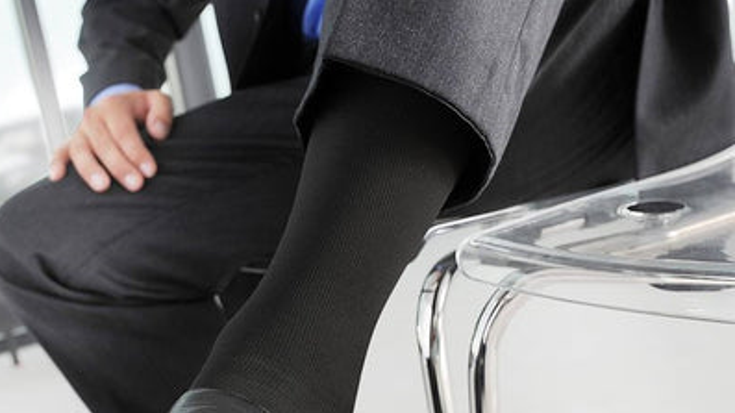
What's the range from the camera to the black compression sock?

105.0 centimeters

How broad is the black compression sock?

8.1 centimeters

